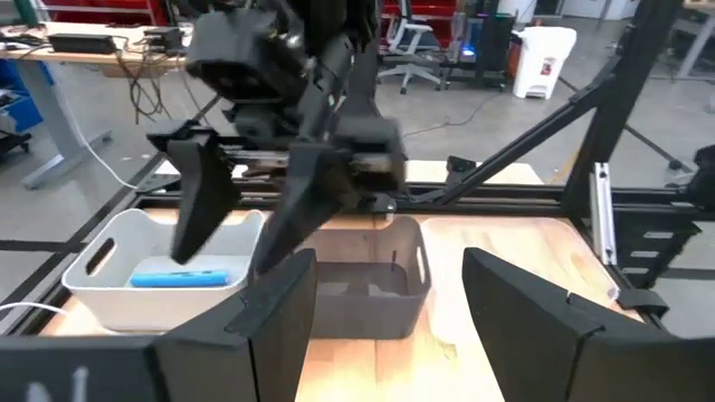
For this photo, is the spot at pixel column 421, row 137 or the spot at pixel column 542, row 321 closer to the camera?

Pretty sure it's the spot at pixel column 542, row 321.

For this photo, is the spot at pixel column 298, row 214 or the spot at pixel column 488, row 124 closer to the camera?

Pretty sure it's the spot at pixel column 298, row 214.

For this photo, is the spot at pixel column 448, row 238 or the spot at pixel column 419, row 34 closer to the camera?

Pretty sure it's the spot at pixel column 448, row 238.

